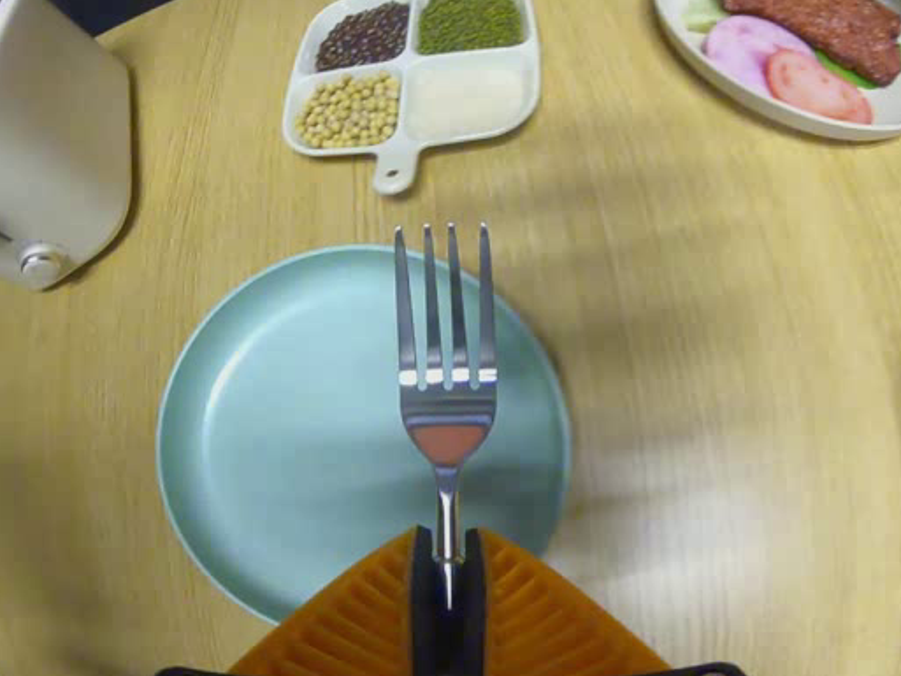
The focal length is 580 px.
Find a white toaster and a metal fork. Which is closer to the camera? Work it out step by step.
White toaster: at (2, 186), depth ≈ 25.9 cm
Metal fork: at (446, 401), depth ≈ 15.7 cm
Compare the depths: 15.7 < 25.9
Closer to the camera: metal fork
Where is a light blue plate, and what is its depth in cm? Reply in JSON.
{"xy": [290, 467], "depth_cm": 27.9}
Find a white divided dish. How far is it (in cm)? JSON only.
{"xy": [485, 76], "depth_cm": 32.9}
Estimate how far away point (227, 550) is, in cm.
25.9
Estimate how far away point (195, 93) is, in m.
0.410
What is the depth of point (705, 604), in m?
0.217
